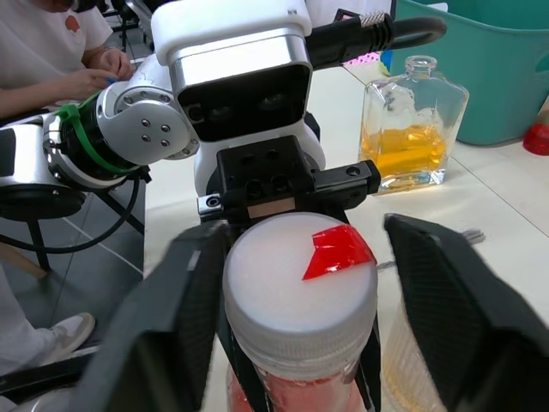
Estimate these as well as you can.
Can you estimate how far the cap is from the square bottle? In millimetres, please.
Just about 319 millimetres.
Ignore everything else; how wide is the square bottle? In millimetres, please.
Maybe 101 millimetres.
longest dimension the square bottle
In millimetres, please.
About 147 millimetres, I think.
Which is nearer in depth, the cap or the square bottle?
I'd say the cap.
